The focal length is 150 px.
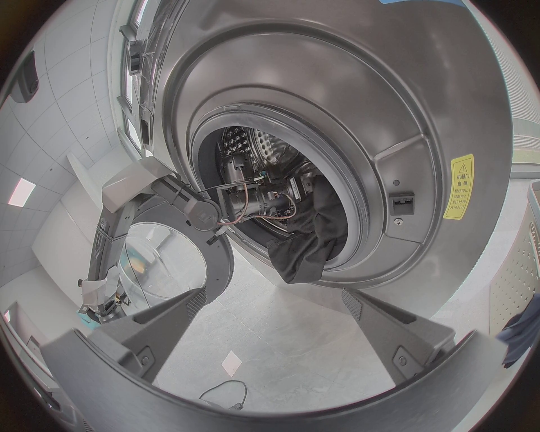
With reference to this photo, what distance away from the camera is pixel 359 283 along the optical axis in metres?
0.22

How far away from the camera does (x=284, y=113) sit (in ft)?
0.33

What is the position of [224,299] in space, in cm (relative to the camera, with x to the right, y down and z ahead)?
(-27.2, 49.7, 76.9)

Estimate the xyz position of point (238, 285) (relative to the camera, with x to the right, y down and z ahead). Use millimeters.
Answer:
(-191, 412, 804)

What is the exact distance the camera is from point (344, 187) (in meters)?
0.12

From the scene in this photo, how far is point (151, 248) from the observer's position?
0.33m

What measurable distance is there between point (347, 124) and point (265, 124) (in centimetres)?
6.7

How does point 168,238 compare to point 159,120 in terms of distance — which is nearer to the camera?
point 159,120

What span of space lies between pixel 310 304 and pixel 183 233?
516 millimetres

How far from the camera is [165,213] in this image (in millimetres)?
320

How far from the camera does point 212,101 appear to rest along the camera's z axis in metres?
0.13

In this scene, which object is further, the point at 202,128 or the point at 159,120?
the point at 159,120

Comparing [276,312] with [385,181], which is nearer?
[385,181]

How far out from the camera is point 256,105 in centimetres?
10.6

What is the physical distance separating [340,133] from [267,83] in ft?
0.23

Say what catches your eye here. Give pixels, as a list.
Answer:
- thin cable [246, 390]

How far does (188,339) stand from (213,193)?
92.9cm

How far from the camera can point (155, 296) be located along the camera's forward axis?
0.39 metres
